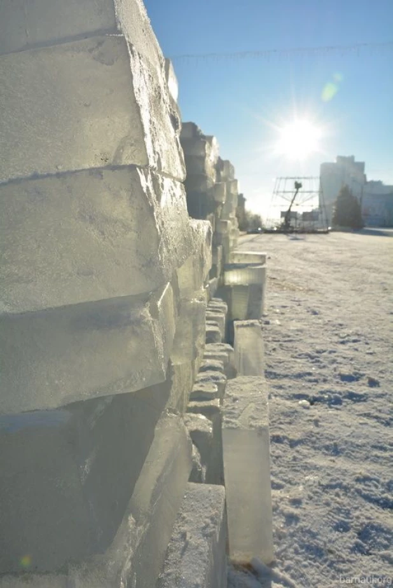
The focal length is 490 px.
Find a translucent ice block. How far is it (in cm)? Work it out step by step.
Location: (248, 469)
Opposite edges: (244, 376), (250, 559)
Size in the image = √((250 − 244)² + (559 − 376)²) = 183 px
Real size ≈ 65.0 cm
Depth = focal length × real size / size in the image = 490 × 65.0 / 183 = 174.0 cm
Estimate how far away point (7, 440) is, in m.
1.257
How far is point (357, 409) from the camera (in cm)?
253.8
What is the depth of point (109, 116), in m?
1.316
